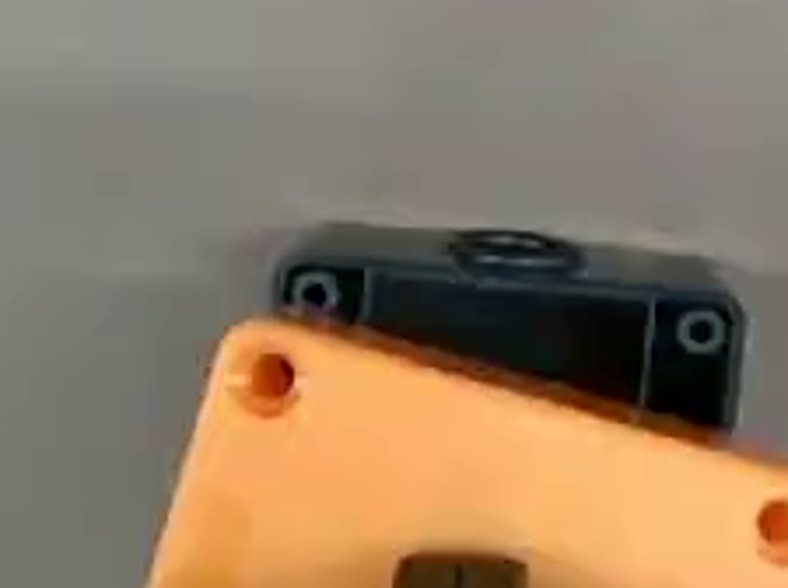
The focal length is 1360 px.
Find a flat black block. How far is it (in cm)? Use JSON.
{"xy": [509, 313], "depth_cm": 19.9}
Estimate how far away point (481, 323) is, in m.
0.20
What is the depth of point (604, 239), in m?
0.23
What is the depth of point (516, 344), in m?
0.20
